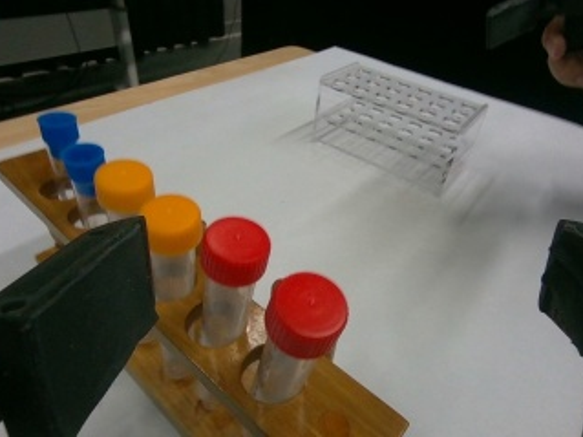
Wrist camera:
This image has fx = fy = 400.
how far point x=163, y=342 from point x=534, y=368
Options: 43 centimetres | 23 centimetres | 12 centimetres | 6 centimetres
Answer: 23 centimetres
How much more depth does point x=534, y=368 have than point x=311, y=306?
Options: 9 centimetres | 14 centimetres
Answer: 14 centimetres
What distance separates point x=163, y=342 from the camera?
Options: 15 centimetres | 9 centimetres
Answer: 15 centimetres
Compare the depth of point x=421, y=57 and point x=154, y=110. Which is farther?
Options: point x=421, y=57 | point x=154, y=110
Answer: point x=421, y=57
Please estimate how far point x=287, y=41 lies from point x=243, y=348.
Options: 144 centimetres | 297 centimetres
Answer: 144 centimetres
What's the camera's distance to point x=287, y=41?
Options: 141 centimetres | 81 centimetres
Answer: 141 centimetres
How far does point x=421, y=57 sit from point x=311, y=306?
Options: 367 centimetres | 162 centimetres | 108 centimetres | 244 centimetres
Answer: 108 centimetres
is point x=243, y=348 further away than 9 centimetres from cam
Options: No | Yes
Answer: Yes
